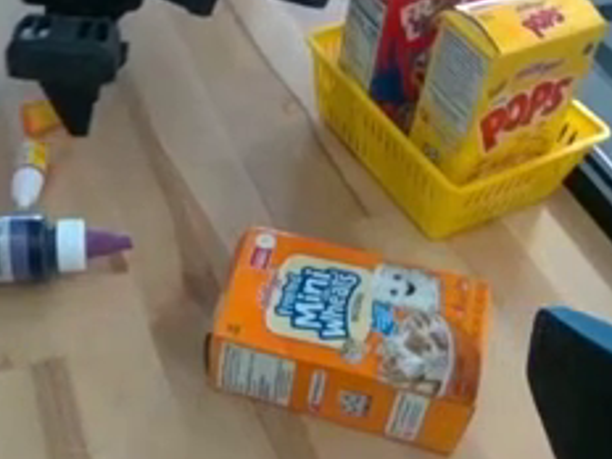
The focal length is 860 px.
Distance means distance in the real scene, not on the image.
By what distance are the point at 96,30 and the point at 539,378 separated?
0.370 metres

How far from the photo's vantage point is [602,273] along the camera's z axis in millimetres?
504

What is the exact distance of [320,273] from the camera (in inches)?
16.60

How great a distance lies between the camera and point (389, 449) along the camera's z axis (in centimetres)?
41.2

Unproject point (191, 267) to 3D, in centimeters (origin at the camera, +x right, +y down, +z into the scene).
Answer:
(-6.4, 2.1, 46.8)

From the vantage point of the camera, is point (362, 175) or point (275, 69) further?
point (275, 69)

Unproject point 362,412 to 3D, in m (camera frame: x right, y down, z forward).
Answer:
(0.024, 0.084, 0.404)

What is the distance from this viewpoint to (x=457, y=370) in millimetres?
392

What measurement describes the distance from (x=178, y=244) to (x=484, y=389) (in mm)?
178

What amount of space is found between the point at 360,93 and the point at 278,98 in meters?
0.085

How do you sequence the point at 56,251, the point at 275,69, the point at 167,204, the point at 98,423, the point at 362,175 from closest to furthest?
the point at 98,423
the point at 56,251
the point at 167,204
the point at 362,175
the point at 275,69

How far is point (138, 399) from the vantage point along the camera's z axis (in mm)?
410

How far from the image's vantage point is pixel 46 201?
0.485m

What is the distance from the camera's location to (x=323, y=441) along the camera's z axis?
41.0 centimetres

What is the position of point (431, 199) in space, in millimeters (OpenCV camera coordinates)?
(66, -17, 483)

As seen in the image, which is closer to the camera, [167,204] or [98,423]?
[98,423]

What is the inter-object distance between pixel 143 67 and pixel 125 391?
25.6 centimetres

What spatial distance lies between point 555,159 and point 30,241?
11.19 inches

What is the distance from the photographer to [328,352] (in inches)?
15.36

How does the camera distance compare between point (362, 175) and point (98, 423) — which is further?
point (362, 175)

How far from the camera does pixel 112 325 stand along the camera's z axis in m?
0.435

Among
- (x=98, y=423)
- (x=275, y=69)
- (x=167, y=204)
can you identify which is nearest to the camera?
(x=98, y=423)

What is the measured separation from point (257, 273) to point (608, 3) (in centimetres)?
215.6
